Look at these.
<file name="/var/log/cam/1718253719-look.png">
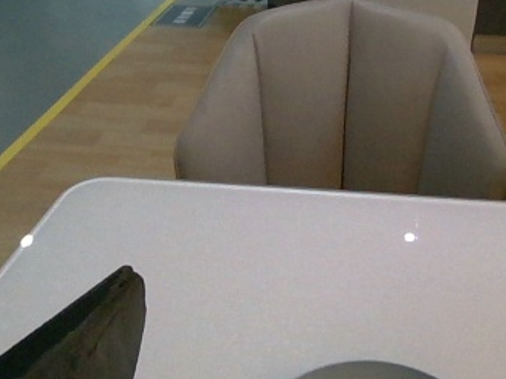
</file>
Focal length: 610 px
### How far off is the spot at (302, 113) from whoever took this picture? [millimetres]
904 millimeters

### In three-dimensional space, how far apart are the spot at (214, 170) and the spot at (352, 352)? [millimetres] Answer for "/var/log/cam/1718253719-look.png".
402 millimeters

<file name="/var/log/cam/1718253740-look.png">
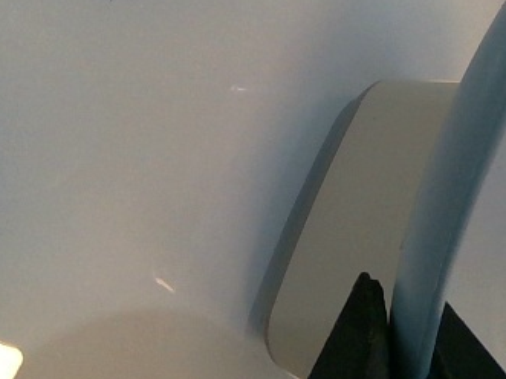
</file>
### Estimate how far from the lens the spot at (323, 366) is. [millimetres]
77 millimeters

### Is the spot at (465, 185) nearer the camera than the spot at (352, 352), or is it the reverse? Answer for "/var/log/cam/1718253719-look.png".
the spot at (352, 352)

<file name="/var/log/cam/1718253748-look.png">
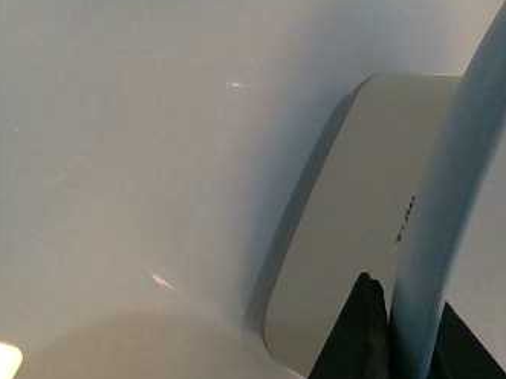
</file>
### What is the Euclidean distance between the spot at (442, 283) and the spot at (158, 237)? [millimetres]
346 millimeters

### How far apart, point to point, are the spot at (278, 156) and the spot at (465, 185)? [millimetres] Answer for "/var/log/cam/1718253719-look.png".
280 millimeters

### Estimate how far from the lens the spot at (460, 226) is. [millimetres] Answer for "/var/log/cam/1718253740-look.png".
76 millimeters

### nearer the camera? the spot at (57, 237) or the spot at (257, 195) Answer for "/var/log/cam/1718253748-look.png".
the spot at (57, 237)

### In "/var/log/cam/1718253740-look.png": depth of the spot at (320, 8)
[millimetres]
464 millimeters

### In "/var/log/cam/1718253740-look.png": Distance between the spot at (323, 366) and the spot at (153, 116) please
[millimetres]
341 millimeters

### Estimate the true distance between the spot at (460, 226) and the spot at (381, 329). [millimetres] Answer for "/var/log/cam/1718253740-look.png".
18 millimeters

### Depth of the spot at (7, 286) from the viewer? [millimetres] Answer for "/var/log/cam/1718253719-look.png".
662 millimeters

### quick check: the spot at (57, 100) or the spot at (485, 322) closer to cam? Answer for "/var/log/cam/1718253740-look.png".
the spot at (485, 322)

